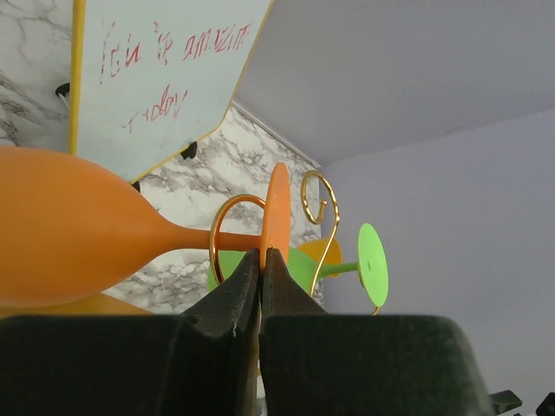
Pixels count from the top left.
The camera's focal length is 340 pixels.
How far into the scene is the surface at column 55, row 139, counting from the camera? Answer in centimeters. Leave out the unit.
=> 42.0
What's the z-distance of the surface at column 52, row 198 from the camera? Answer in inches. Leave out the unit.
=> 5.3
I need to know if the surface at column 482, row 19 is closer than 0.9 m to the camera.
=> yes
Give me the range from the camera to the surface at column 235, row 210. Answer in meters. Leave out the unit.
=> 0.705
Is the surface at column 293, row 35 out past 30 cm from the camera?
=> yes
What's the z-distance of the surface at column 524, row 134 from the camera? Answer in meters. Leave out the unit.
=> 0.831
